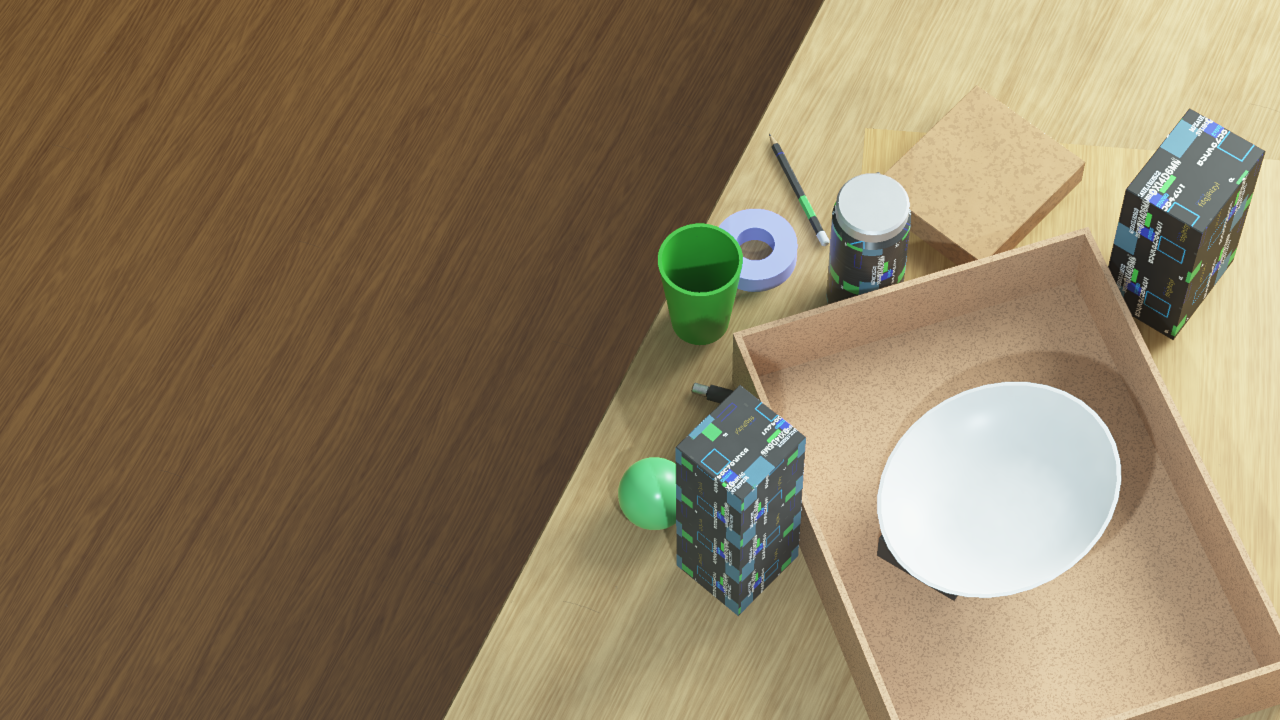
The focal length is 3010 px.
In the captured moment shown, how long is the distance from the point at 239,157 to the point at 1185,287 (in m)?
1.398

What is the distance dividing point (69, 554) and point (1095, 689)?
1.311 meters

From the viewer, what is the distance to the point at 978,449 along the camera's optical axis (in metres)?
2.334

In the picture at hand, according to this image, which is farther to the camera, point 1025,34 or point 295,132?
point 295,132

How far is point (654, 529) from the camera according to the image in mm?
2332

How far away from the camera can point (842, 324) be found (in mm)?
2390

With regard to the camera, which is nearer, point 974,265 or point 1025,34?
point 974,265

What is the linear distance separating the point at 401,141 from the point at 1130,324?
128.7 cm

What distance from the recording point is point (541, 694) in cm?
228.7

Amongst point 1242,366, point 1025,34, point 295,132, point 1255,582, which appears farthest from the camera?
point 295,132

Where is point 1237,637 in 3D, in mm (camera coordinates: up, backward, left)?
(-212, -2297, -456)

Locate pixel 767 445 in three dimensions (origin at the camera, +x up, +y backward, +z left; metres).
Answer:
(-0.062, -2.168, -0.092)

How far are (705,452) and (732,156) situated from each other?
129.1cm

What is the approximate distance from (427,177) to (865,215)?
1.168m

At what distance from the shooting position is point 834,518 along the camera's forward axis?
2.353 meters

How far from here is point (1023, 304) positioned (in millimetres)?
2447

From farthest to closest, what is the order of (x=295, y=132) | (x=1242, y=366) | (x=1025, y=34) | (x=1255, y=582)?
(x=295, y=132) → (x=1025, y=34) → (x=1242, y=366) → (x=1255, y=582)

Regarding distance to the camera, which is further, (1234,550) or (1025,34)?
(1025,34)

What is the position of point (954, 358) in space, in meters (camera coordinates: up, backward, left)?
(0.001, -2.423, -0.253)

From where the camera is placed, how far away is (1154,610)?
2.310 metres

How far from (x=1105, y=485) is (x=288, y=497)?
1197 millimetres

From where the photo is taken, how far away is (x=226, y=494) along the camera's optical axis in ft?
10.549

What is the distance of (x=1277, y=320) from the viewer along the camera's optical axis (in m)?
2.440
